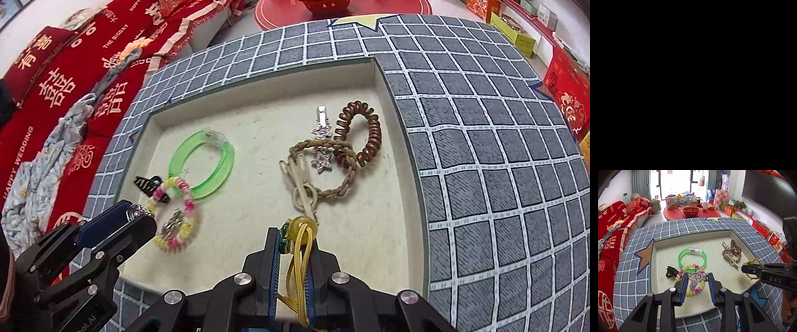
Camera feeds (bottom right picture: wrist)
(1) how far between the silver heart-faced watch at (694, 277) and the white tray at (660, 259)
Solution: 0.136 metres
(2) What's the length of the vector from the point at (666, 276) to the point at (700, 285)?
Solution: 0.083 metres
(3) How far would I have to move to get from the point at (639, 259) to the point at (653, 212) in a straight line?
Solution: 2.328 metres
(4) In this picture, how far from the camera is the white tray at (660, 259)?
Solution: 0.206 metres
(5) Along the viewing direction, how far away is the silver heart-faced watch at (694, 277)?
Solution: 0.125 metres
(6) Which one is more distant from the lens: the point at (639, 259) or the point at (700, 285)?
Solution: the point at (639, 259)
